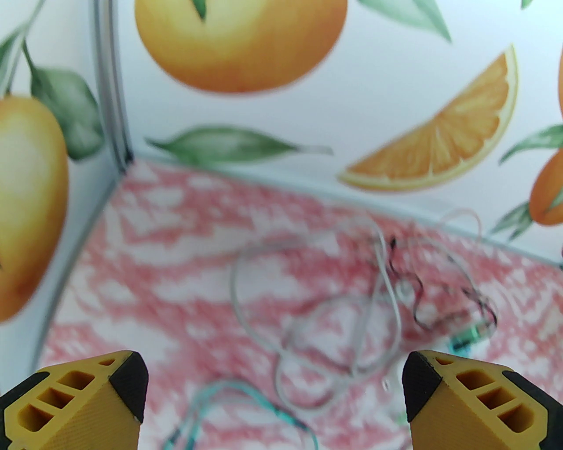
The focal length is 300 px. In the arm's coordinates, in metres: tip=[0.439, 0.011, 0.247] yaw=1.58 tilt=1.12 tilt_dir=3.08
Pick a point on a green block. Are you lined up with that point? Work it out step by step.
Green block: pixel (467, 338)
Going straight down, the gripper lands at: (229, 399)
Offset right in the image ≈ 0.352 m
Offset up in the image ≈ 0.047 m
Image right, in the arm's axes = (cos(yaw), sin(yaw)) = (cos(1.58), sin(1.58)) = (-0.009, 1.000)
Image up, in the arm's axes = (-sin(yaw), cos(yaw)) = (-1.000, -0.009)
Move = offset right × image right + offset up × image up = 0.352 × (-0.009, 1.000) + 0.047 × (-1.000, -0.009) = (-0.050, 0.352) m
Target = tip + move = (0.439, 0.011) + (-0.050, 0.352) = (0.389, 0.363) m
Length of the move = √((-0.050)² + 0.352²) = 0.356 m
Lined up (within 0.02 m)? 0.356 ≥ 0.02, so no
